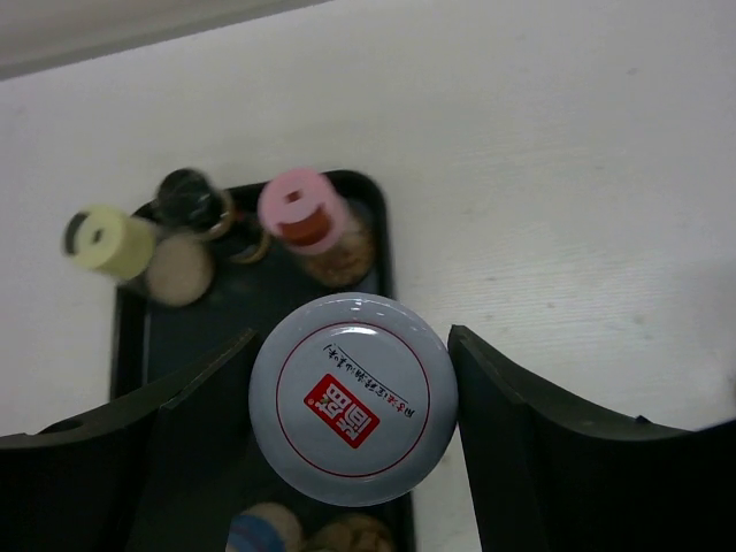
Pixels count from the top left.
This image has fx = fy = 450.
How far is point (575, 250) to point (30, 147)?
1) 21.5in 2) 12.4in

1

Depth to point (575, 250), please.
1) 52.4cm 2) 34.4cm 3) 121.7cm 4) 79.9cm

2

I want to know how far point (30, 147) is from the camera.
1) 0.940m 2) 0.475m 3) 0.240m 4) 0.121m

2

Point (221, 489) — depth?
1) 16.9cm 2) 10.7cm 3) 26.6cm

2

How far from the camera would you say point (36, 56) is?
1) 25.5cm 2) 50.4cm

2

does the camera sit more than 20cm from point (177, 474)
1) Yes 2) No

2

